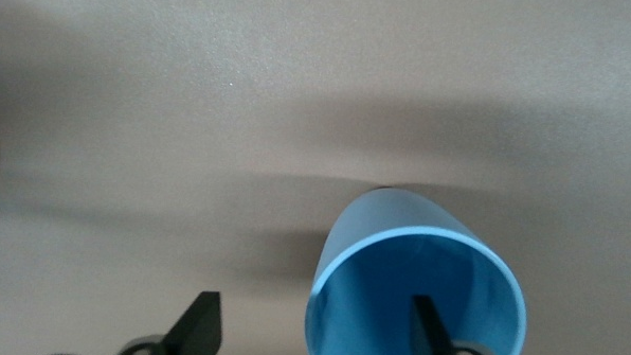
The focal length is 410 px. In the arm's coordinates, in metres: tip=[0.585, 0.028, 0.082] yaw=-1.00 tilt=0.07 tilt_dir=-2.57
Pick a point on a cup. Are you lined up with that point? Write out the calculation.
Cup: pixel (364, 261)
Going straight down, the gripper lands at: (315, 325)
Gap right in the image ≈ 0.025 m
Gap up in the image ≈ -0.008 m, ignoring height (the point only appears above the landing spot because of the viewpoint)
Image right, in the arm's axes = (cos(yaw), sin(yaw)) = (cos(-1.00), sin(-1.00)) = (0.540, -0.841)
Image up, in the arm's axes = (-sin(yaw), cos(yaw)) = (0.841, 0.540)
Move = gap right × image right + gap up × image up = 0.025 × (0.540, -0.841) + (-0.008) × (0.841, 0.540) = (0.007, -0.025) m
Goal = tip + move = (0.585, 0.028) + (0.007, -0.025) = (0.592, 0.003) m
Length of the move = √(0.007² + (-0.025)²) = 0.026 m
Lined up (within 0.02 m)? 0.026 ≥ 0.02, so no
